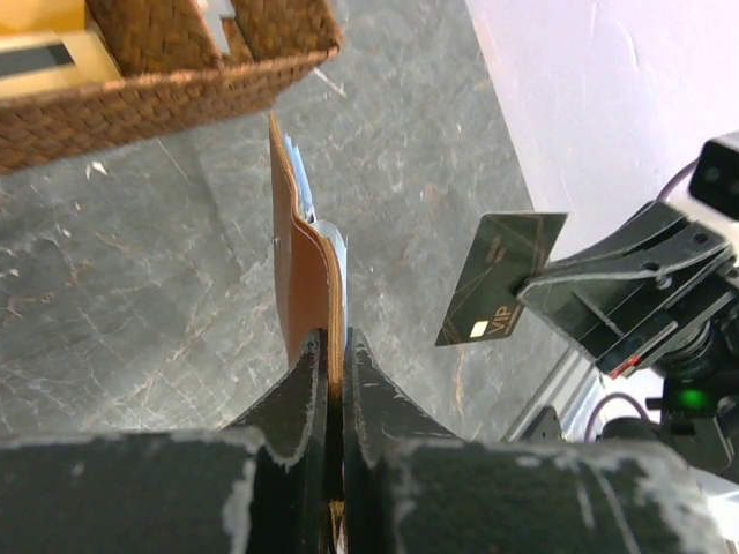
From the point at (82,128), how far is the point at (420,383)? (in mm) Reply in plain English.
Straight line: 322 millimeters.
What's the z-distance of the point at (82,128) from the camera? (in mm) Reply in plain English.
About 219 millimeters.
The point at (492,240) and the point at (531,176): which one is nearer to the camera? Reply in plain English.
the point at (492,240)
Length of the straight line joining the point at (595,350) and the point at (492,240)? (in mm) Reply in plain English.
Looks like 116 millimeters.
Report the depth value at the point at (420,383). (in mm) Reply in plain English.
The point at (420,383) sits about 437 millimeters away.
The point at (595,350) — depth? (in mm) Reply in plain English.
The depth is 309 millimeters.
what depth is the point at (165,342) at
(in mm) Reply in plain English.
Roughly 270 millimeters from the viewpoint.
